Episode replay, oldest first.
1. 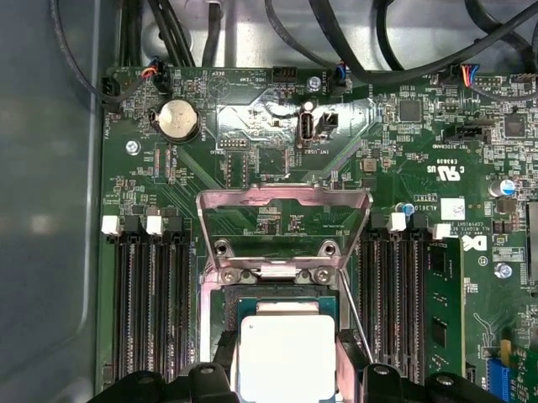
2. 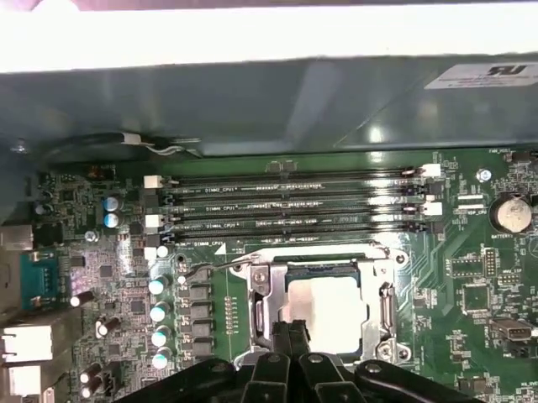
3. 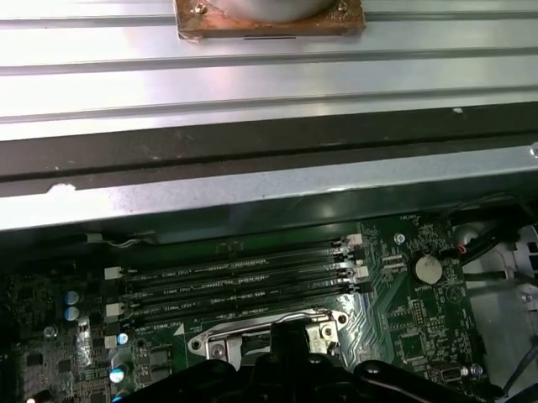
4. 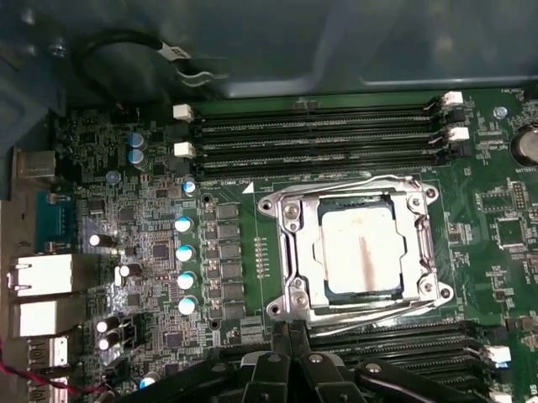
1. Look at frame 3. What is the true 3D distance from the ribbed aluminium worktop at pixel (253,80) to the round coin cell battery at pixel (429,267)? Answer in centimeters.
19.2cm
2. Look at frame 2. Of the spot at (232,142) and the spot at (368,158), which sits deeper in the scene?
the spot at (368,158)
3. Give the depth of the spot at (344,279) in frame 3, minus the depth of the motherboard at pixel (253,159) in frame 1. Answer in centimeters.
4.4cm
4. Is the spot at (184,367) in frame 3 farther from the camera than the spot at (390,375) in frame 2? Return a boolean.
true
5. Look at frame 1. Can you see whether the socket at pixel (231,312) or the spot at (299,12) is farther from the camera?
the spot at (299,12)
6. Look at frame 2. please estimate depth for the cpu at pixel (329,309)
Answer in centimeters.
18.5cm
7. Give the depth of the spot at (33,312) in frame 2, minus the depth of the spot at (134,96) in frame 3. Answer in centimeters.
-7.3cm
